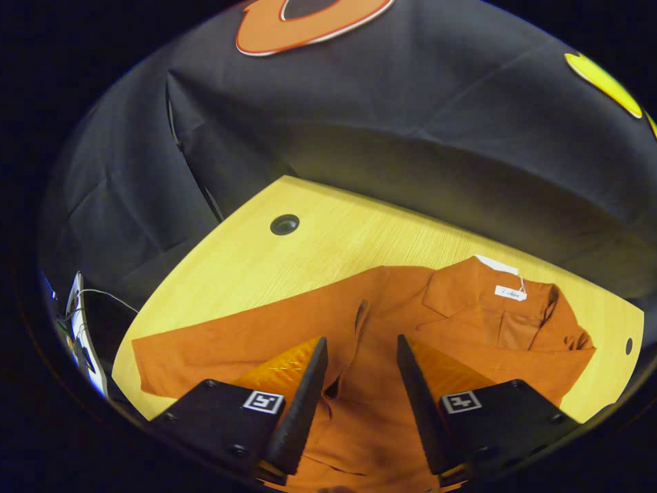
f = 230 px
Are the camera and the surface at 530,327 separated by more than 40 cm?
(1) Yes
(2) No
2
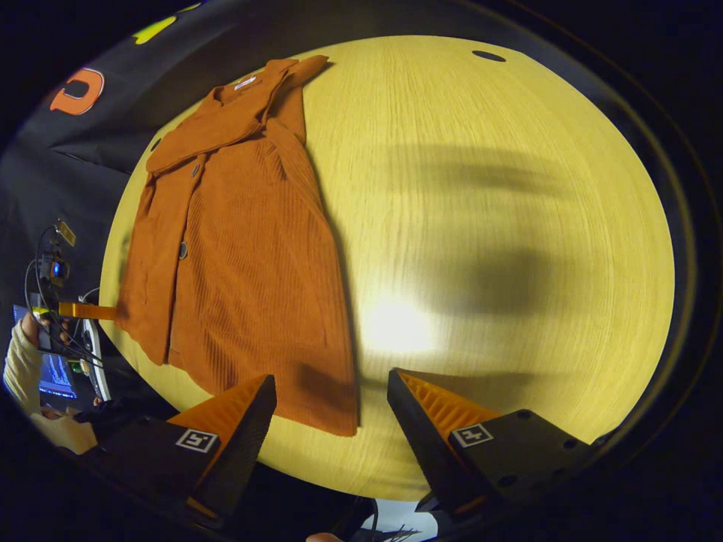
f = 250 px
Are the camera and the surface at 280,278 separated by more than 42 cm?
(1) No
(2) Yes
1
